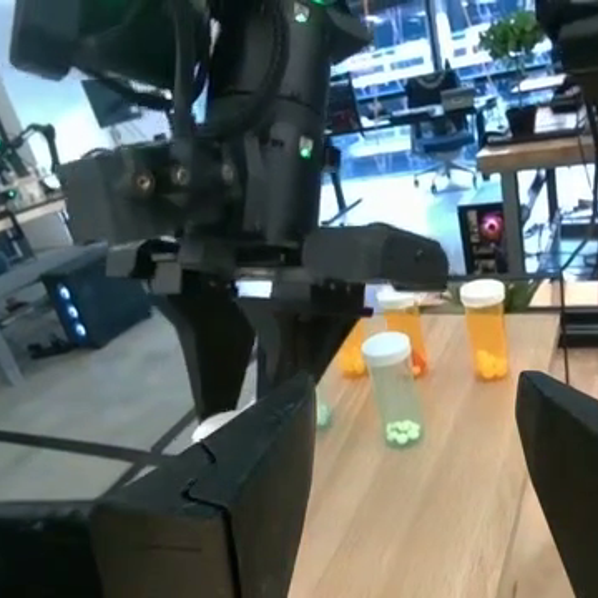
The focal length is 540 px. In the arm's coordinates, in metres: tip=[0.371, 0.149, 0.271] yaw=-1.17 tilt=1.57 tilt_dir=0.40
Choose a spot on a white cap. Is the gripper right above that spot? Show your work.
White cap: pixel (387, 348)
Where the gripper would land: below the picture
Gap right in the picture ≈ -0.012 m
Gap up in the picture ≈ 0.161 m
Picture right, in the arm's axes = (cos(yaw), sin(yaw)) = (cos(-1.17), sin(-1.17)) = (0.390, -0.921)
Picture up, in the arm's axes = (-sin(yaw), cos(yaw)) = (0.921, 0.390)
Move = gap right × picture right + gap up × picture up = -0.012 × (0.390, -0.921) + 0.161 × (0.921, 0.390) = (0.144, 0.074) m
New position = tip + move = (0.371, 0.149) + (0.144, 0.074) = (0.515, 0.223) m
Length of the move = √(0.144² + 0.074²) = 0.162 m
Lined up (within 0.02 m)? 0.162 ≥ 0.02, so no
